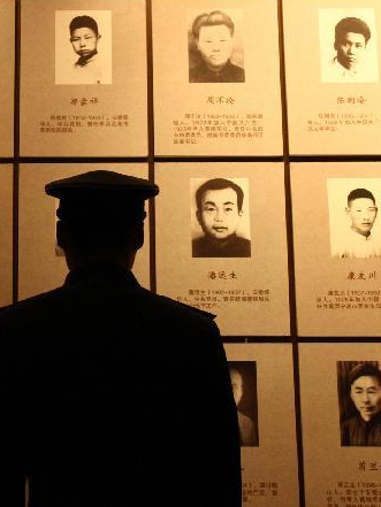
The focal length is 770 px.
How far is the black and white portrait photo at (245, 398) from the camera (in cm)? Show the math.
Edges: (241, 360), (246, 447)
Real size ~ 33.4 cm
Size in pixels = sqrt((246 - 241)**2 + (447 - 360)**2) = 87 px
Depth = focal length * real size / size in pixels = 770 * 33.4 / 87 = 295.6 cm
